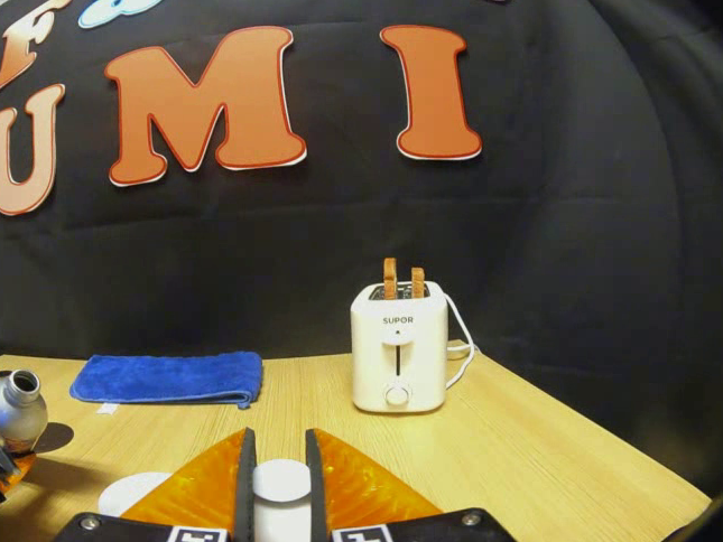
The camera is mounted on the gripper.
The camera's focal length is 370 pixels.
Input: What's the distance from my viewpoint to the surface at x=444, y=257?
Output: 61.0 cm
Input: Depth check: is the surface at x=220, y=431 in front of the surface at x=525, y=366 from the camera's point of view? Write 1 for yes and 0 for no.
Output: 1
Input: Estimate the distance that separates the surface at x=444, y=257 and the surface at x=373, y=136.
Output: 25.7 cm
Input: How far away from the viewer does the surface at x=330, y=222 sit?
Output: 58.0 cm
Input: From the viewpoint of this shot, is the surface at x=352, y=455 under 30 cm away? Write 1 for yes and 0 for no.
Output: 1
Input: Tell me the distance from the viewpoint to the surface at x=493, y=364.
Output: 55.0 cm
Input: What is the depth value of the surface at x=373, y=136?
Output: 55.3 cm
